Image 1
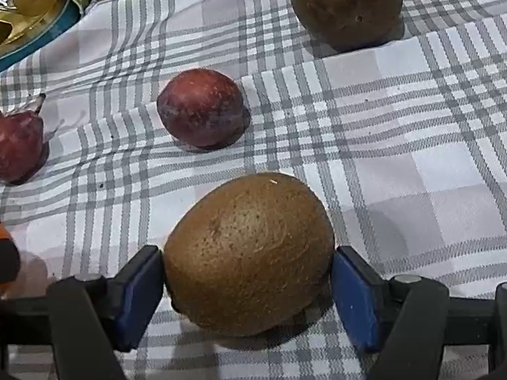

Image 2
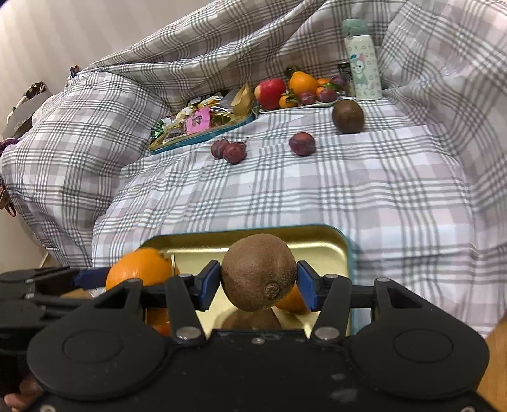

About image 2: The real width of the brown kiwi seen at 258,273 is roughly 0.046 metres.
